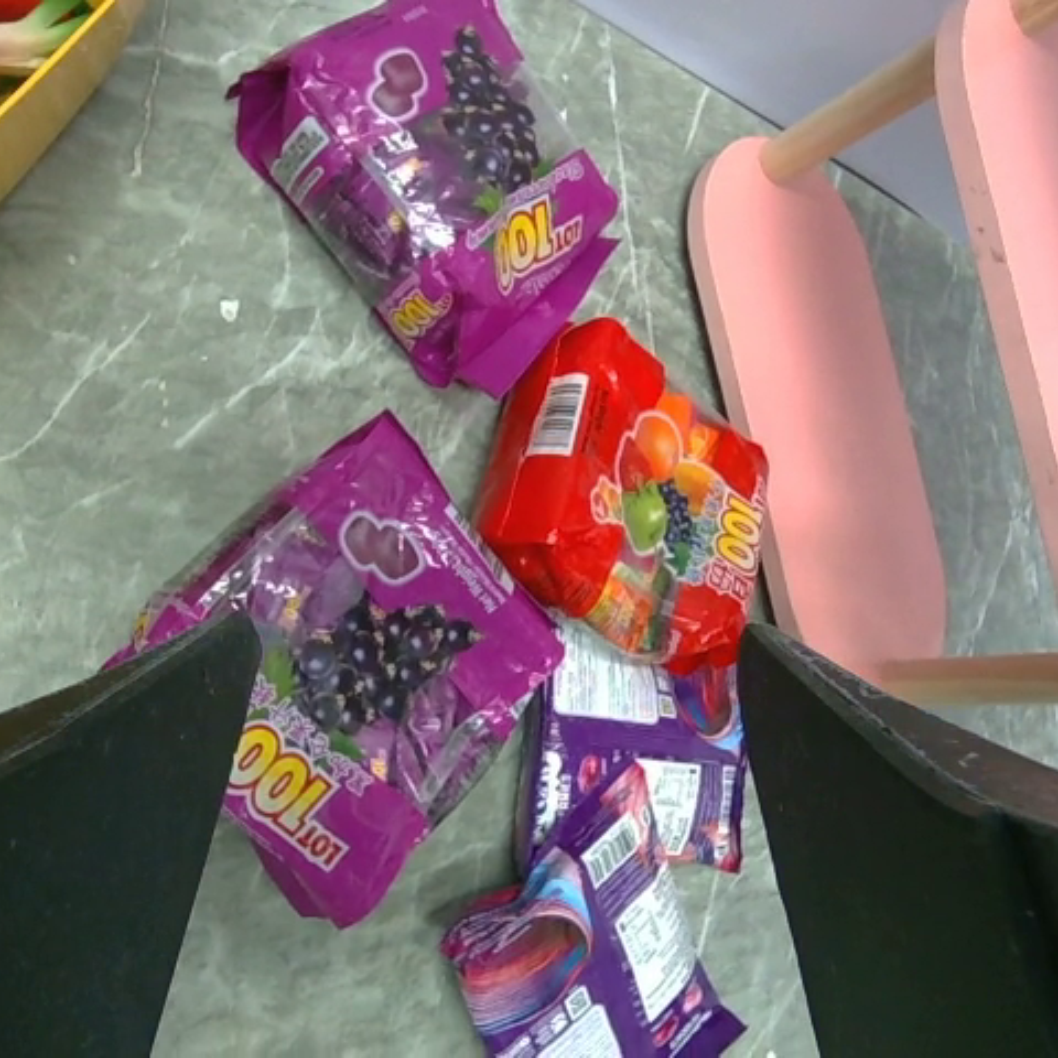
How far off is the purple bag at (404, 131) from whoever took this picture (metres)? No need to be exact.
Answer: 0.37
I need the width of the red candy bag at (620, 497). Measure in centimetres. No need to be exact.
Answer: 16
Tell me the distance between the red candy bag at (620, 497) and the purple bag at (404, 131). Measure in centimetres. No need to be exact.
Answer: 19
